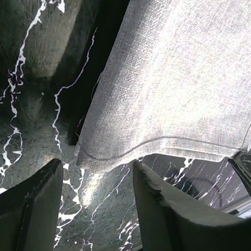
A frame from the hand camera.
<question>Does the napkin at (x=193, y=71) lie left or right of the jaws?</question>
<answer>Right, as far as I can tell.</answer>
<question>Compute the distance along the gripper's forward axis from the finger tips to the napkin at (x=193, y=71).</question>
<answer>It's 8.0 cm.</answer>
